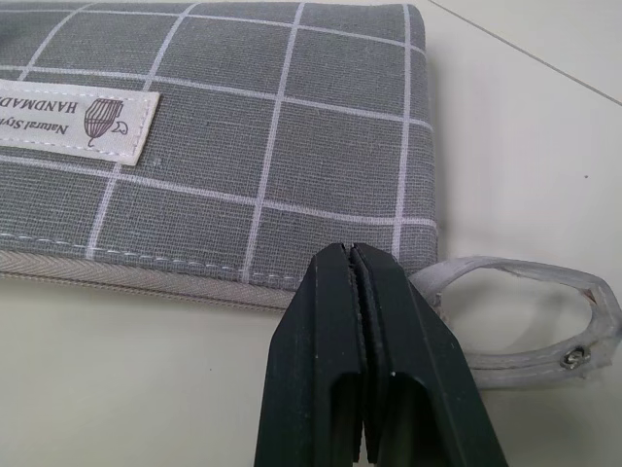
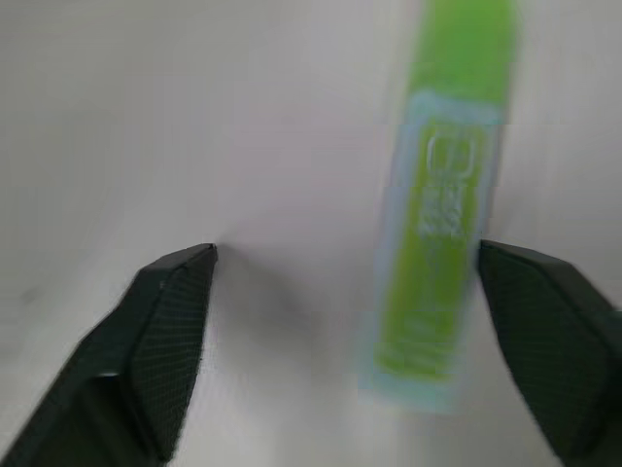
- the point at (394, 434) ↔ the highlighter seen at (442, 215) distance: 55 millimetres
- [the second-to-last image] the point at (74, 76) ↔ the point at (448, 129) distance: 132 millimetres
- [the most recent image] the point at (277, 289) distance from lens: 101 millimetres
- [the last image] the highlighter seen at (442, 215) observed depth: 95 millimetres
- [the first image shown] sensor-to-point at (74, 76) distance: 121 millimetres
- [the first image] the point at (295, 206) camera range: 103 millimetres
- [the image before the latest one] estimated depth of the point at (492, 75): 165 millimetres
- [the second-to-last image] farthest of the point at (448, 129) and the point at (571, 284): the point at (448, 129)
